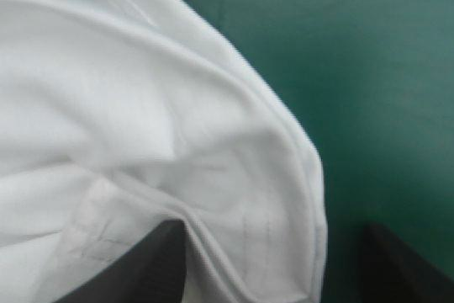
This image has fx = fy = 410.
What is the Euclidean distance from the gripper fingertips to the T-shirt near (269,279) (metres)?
0.008 m away.
